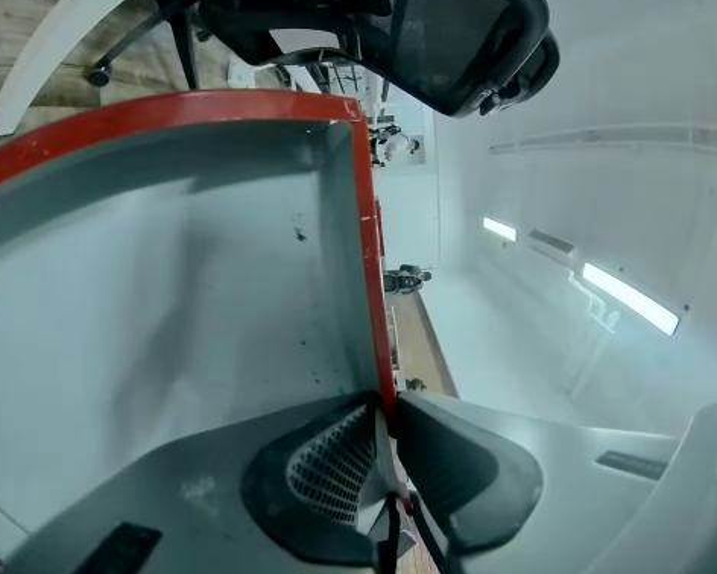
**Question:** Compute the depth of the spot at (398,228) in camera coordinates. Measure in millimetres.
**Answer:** roughly 5171 millimetres

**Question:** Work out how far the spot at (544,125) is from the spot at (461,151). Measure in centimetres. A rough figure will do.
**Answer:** roughly 206 centimetres

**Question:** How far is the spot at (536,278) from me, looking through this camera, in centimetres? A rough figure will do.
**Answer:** roughly 263 centimetres

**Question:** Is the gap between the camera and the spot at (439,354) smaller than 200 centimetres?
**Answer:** no

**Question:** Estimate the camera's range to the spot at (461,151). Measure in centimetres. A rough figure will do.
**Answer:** roughly 434 centimetres

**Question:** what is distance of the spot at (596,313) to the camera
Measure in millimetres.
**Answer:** roughly 1612 millimetres

